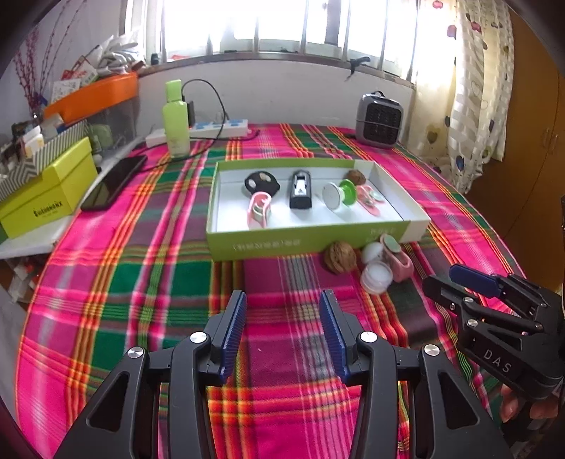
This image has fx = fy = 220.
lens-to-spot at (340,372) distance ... 70 mm.
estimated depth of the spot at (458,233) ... 252 mm.
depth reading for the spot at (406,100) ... 587 mm.
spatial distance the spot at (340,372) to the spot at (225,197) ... 244 mm.
